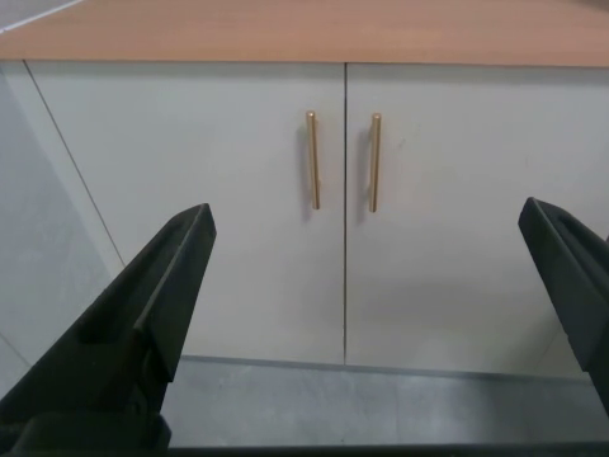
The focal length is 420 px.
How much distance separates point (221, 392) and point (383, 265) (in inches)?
22.98

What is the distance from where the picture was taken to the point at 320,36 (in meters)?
0.517

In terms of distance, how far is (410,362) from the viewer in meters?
0.893

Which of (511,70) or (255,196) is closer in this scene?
(511,70)

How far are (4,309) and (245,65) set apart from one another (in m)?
0.461

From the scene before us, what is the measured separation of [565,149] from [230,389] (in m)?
0.897

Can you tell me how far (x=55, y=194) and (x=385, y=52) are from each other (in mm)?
531

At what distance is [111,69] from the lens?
531 millimetres

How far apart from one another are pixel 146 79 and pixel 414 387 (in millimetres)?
878

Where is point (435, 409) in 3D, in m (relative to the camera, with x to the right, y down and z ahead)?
(0.313, 0.431, 0.946)

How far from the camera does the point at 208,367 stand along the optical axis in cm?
108.2

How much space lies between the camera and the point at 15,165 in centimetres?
58.5

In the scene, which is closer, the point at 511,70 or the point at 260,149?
the point at 511,70

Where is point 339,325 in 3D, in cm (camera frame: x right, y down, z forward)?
(7.2, 19.7, 83.1)

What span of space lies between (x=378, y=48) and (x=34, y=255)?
562 mm

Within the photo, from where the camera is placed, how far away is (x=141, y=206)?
677 millimetres

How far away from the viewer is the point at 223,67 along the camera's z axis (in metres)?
0.508

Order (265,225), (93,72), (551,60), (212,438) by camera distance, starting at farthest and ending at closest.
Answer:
(212,438)
(265,225)
(93,72)
(551,60)

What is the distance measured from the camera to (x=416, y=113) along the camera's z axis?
1.674 feet

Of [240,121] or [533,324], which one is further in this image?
[533,324]

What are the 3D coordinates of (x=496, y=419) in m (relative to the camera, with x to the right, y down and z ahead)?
(0.448, 0.447, 0.911)

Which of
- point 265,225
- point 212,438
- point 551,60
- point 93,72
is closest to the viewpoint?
point 551,60

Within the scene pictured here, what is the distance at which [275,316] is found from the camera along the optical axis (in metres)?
0.834
